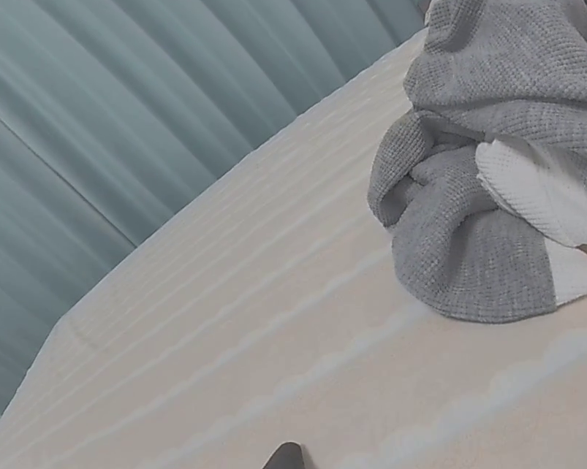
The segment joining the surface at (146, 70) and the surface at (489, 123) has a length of 51 inches.
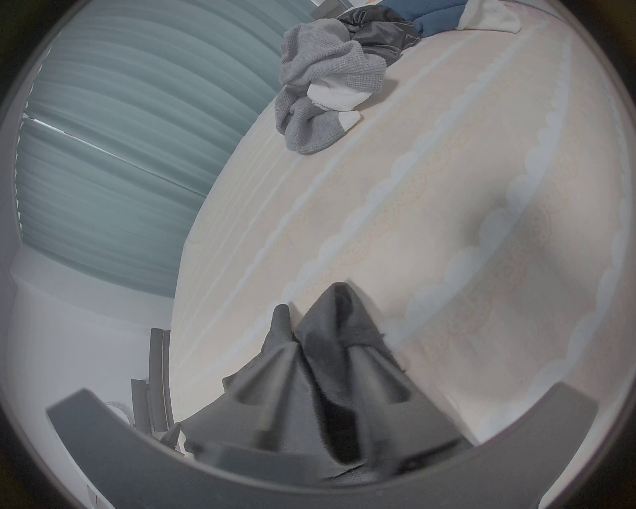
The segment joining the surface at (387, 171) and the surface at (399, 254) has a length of 3 inches.
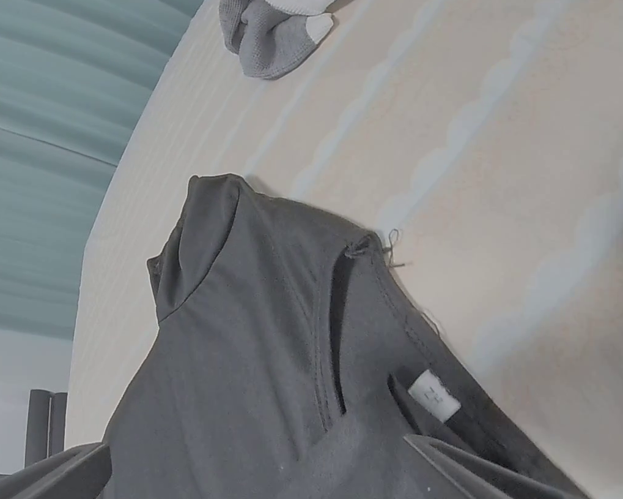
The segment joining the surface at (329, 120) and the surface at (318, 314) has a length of 6 inches.
